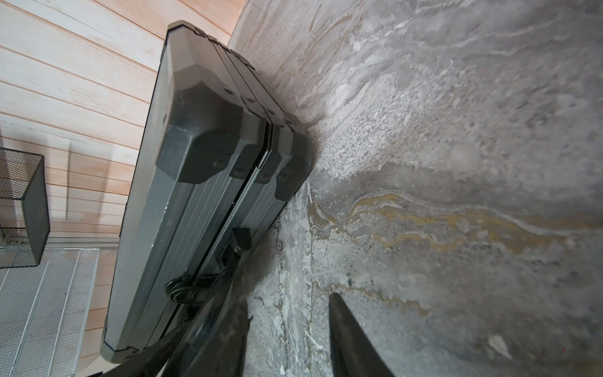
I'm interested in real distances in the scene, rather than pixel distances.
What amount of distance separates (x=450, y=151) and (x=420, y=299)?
6.9 cm

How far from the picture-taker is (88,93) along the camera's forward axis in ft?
1.437

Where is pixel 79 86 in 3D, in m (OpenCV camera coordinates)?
(-0.425, -0.188, 0.426)

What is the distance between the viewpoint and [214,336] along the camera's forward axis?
0.064 meters

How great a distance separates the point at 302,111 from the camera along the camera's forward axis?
19.3cm

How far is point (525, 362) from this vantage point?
0.077 m

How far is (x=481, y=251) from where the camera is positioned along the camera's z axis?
9.0 cm

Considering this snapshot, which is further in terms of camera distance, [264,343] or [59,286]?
[59,286]

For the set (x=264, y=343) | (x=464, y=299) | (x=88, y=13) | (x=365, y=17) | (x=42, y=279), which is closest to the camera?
(x=464, y=299)

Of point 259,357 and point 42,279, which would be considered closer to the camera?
point 259,357

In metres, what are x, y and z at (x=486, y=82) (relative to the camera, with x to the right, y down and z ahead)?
(0.090, -0.044, 0.096)

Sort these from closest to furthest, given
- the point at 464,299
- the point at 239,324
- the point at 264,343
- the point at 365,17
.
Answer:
the point at 239,324 → the point at 464,299 → the point at 365,17 → the point at 264,343

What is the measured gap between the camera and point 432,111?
0.365 feet

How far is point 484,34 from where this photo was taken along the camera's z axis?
99 mm

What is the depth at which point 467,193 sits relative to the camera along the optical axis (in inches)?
3.79

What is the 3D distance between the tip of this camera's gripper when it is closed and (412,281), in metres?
0.064

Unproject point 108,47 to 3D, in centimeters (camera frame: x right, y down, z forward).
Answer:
(-33.7, -24.1, 39.2)

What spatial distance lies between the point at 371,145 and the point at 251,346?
4.67 inches

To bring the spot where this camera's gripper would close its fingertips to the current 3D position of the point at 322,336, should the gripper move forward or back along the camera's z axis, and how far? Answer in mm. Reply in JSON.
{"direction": "forward", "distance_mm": 49}

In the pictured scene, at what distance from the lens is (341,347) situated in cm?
7.5

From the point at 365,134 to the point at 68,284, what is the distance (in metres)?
0.957

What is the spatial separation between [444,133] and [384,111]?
37 millimetres

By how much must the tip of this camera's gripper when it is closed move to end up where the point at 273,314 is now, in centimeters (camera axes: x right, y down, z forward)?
(-1.5, 5.5, 9.1)

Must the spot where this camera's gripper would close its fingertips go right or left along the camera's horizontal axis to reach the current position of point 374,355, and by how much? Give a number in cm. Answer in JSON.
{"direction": "right", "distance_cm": 2.4}

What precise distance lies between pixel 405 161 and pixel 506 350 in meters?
0.083

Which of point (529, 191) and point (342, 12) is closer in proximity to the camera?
point (529, 191)

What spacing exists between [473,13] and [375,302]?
0.148 metres
